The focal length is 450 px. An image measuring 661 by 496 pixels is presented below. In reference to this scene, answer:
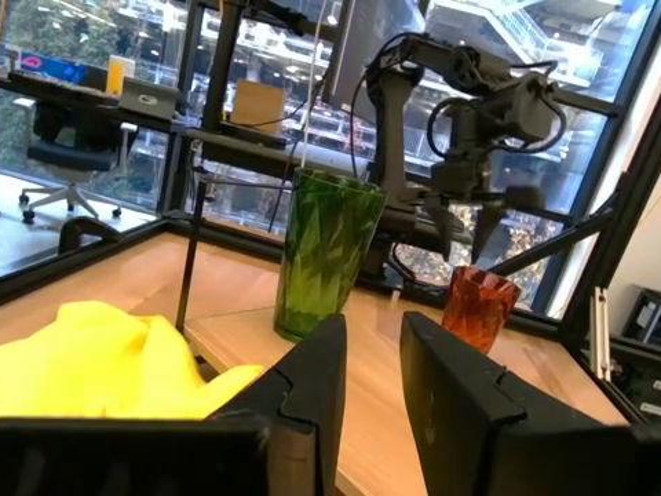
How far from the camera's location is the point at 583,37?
8.604 feet

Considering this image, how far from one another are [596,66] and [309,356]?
3214mm

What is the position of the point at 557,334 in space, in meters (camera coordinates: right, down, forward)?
(0.367, 0.140, 0.719)

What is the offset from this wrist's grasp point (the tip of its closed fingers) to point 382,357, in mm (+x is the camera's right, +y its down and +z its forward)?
(42, 91, 341)

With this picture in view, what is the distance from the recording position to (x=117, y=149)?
6.800 feet

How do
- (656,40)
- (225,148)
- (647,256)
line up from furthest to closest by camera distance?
1. (656,40)
2. (647,256)
3. (225,148)

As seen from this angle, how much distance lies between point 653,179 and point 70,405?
2.460ft

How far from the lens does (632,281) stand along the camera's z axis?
2011mm

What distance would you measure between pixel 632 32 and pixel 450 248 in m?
2.832

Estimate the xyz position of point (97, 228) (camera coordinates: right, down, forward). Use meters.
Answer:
(-0.315, -0.027, 0.599)

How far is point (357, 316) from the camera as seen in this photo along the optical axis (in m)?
0.595

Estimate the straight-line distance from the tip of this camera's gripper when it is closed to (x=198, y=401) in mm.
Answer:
222

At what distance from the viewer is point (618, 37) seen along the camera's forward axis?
259.8 cm

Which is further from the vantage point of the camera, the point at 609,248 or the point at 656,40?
the point at 656,40

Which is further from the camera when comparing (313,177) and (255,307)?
(255,307)

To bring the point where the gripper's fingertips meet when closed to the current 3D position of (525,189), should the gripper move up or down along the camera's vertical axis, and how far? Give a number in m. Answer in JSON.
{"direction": "up", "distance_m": 0.092}

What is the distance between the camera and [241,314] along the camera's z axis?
18.76 inches

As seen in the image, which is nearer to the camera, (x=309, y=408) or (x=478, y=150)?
(x=309, y=408)

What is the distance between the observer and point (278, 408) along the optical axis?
2.35 inches

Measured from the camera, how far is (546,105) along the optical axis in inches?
20.13

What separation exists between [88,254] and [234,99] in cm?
99.7

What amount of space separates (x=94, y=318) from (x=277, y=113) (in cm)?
119.4

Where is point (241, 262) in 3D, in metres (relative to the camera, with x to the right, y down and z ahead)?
(-0.139, 0.023, 0.697)

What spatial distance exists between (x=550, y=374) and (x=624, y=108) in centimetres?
266.6

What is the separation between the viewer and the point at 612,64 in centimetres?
263.2

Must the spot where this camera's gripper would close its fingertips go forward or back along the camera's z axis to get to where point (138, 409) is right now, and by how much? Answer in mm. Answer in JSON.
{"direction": "forward", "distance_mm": 173}

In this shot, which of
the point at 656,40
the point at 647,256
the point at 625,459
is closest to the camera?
the point at 625,459
